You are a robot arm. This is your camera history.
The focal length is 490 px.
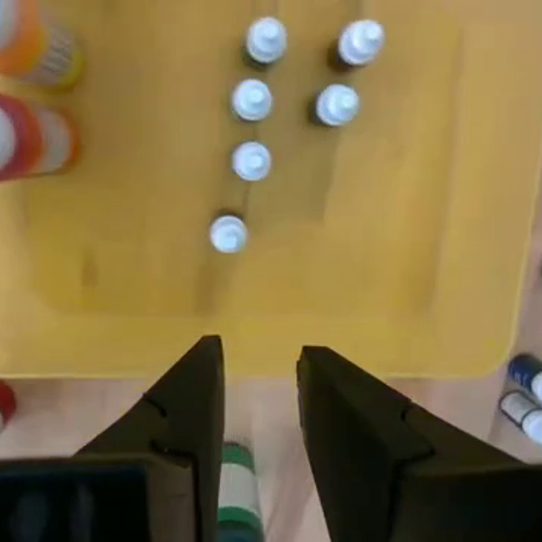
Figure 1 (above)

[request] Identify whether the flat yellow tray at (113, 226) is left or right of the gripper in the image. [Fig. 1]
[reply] left
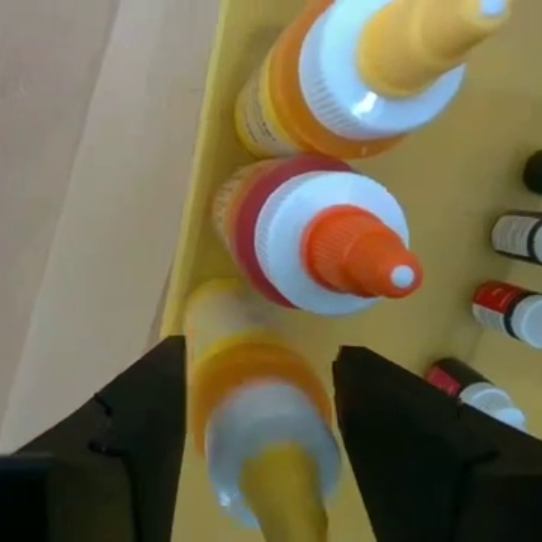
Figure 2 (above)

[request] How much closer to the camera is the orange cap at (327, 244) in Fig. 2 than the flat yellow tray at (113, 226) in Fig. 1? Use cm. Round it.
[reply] 19 cm
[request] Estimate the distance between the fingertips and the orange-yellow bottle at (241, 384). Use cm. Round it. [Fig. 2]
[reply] 1 cm
